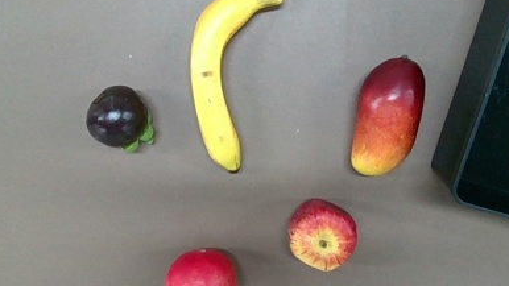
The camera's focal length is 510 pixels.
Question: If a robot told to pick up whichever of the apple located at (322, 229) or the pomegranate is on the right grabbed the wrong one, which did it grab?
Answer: the pomegranate

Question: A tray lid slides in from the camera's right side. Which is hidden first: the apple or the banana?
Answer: the apple

